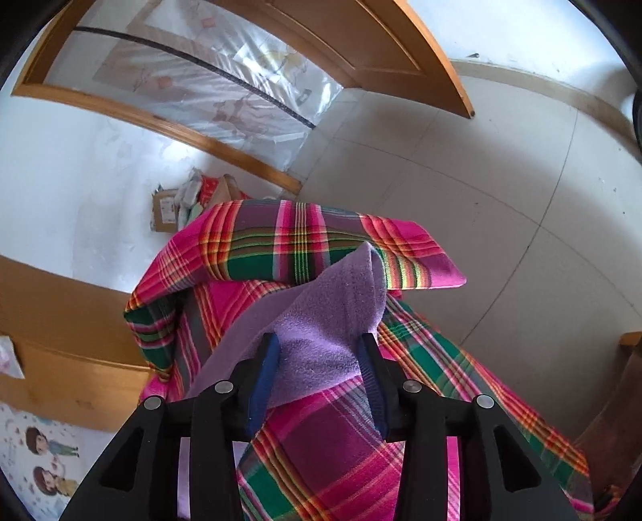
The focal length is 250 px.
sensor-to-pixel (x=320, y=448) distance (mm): 99
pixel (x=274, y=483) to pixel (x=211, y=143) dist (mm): 1336
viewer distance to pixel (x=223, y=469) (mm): 42
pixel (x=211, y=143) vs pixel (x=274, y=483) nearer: pixel (x=274, y=483)
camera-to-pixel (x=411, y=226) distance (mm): 216
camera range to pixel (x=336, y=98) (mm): 1415
